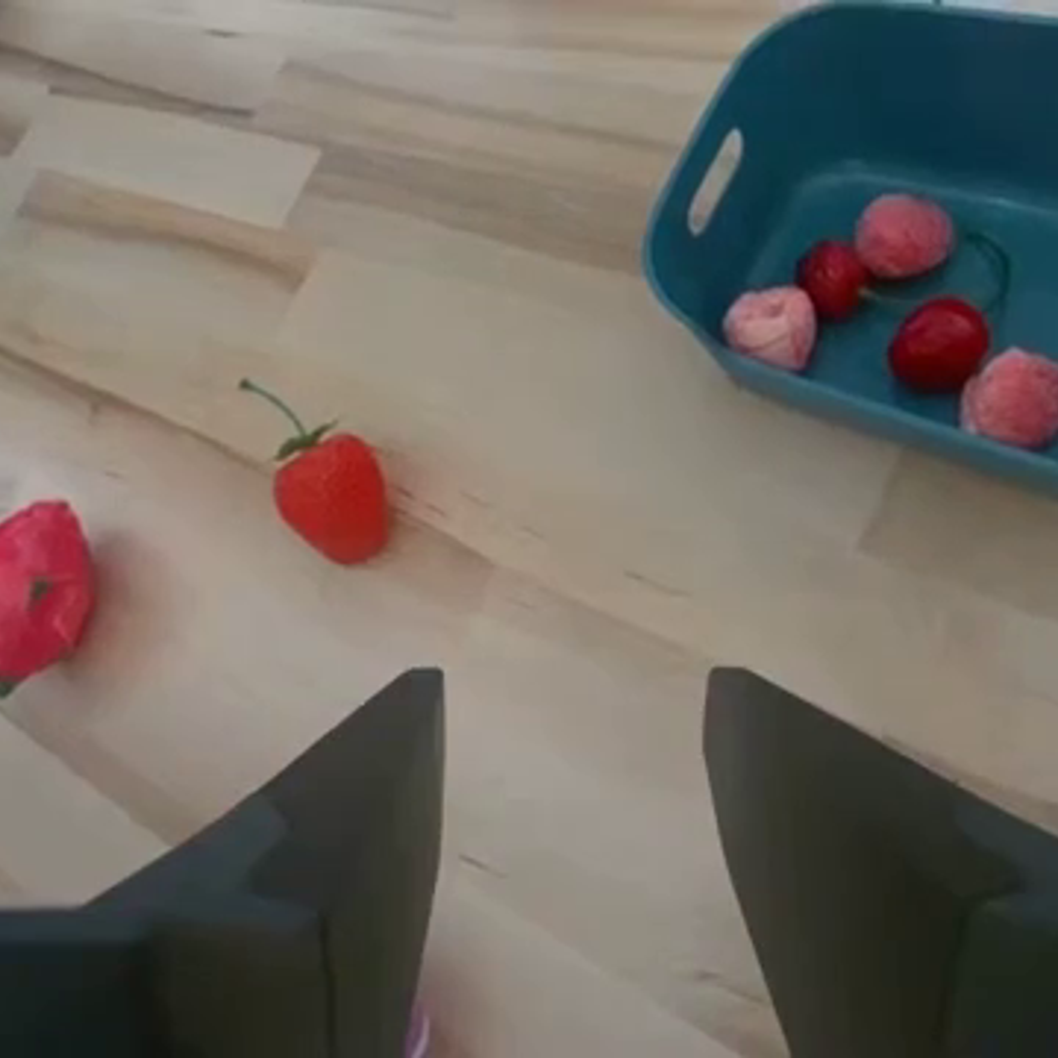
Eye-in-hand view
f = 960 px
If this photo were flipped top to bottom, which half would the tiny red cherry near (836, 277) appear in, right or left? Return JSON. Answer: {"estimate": "right"}
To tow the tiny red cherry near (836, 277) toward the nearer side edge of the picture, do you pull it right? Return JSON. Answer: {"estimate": "yes"}
